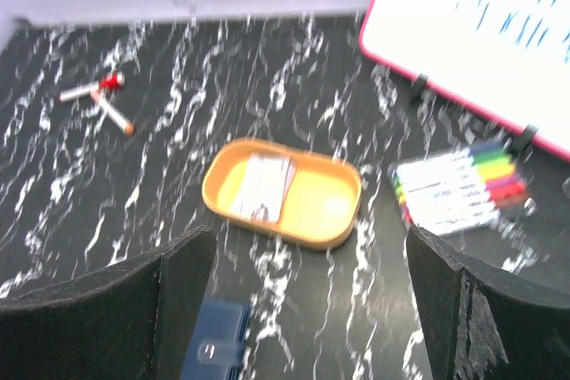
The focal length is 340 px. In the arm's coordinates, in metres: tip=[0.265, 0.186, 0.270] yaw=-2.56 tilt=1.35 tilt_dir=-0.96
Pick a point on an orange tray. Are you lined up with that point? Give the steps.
Orange tray: at (322, 199)
Going straight down, the gripper lands at: (352, 315)
Error right in the image ~ -0.031 m
Error up in the image ~ 0.137 m
Image right, in the arm's axes = (cos(yaw), sin(yaw)) = (cos(-2.56), sin(-2.56)) = (-0.836, -0.549)
Image up, in the arm's axes = (-sin(yaw), cos(yaw)) = (0.549, -0.836)
Move = error right * image right + error up * image up = -0.031 * (-0.836, -0.549) + 0.137 * (0.549, -0.836) = (0.101, -0.098) m
Goal = tip + move = (0.265, 0.186) + (0.101, -0.098) = (0.366, 0.088) m
Distance to move = sqrt(0.101**2 + (-0.098)**2) = 0.141 m
Lined up (within 0.02 m)? 0.141 >= 0.02, so no
